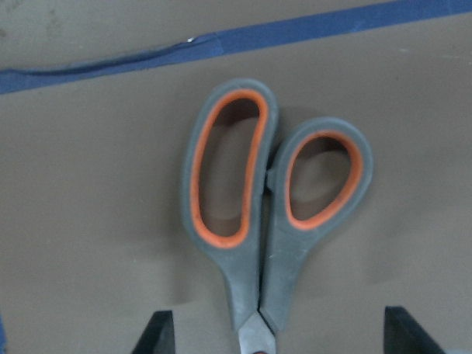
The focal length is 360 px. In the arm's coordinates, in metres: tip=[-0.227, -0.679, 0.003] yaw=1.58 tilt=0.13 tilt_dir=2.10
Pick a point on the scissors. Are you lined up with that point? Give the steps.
Scissors: pixel (258, 298)
Where the gripper would land: (276, 317)
Gap right in the image ≈ -0.010 m
Gap up in the image ≈ 0.012 m
Image right, in the arm's axes = (cos(yaw), sin(yaw)) = (cos(1.58), sin(1.58)) = (-0.009, 1.000)
Image up, in the arm's axes = (-sin(yaw), cos(yaw)) = (-1.000, -0.009)
Move = gap right × image right + gap up × image up = -0.010 × (-0.009, 1.000) + 0.012 × (-1.000, -0.009) = (-0.012, -0.010) m
New position = tip + move = (-0.227, -0.679) + (-0.012, -0.010) = (-0.239, -0.689) m
Distance to move = √((-0.012)² + (-0.010)²) = 0.016 m
Lined up (within 0.02 m)? 0.016 < 0.02, so yes
